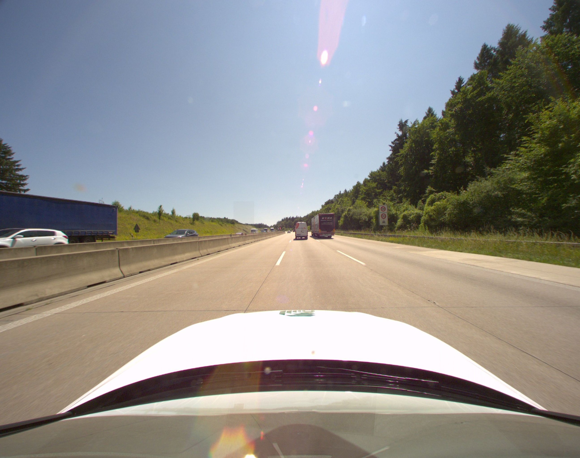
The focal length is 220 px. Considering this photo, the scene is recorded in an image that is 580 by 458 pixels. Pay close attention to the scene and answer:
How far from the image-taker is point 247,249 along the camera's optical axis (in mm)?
18837

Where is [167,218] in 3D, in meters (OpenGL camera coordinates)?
(-34.85, 2.51, -59.60)

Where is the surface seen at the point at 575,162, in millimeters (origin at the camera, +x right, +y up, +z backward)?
(13518, 3069, -10409)

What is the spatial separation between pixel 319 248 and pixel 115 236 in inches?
848

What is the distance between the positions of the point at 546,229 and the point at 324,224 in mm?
24343

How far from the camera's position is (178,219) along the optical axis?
6375 centimetres

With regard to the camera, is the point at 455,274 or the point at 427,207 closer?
the point at 455,274

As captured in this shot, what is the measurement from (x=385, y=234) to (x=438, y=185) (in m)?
23.1

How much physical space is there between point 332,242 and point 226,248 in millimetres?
11584

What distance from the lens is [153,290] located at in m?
5.74

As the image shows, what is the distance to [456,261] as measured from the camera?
9529 mm

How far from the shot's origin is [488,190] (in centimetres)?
1612

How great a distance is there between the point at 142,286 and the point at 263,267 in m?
4.12

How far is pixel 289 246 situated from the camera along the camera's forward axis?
20.2 meters

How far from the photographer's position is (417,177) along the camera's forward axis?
50009 millimetres

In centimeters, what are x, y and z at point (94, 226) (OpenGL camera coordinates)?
(-1823, 11, -1986)

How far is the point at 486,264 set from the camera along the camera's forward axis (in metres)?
8.46

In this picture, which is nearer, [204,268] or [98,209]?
[204,268]

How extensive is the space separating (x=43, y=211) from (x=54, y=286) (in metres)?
16.3

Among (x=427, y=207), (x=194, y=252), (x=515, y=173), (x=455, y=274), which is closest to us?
(x=455, y=274)

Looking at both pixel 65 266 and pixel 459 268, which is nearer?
pixel 65 266

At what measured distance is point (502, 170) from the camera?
53.1 ft

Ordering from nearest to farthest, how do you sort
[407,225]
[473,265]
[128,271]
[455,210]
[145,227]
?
[128,271] < [473,265] < [455,210] < [407,225] < [145,227]
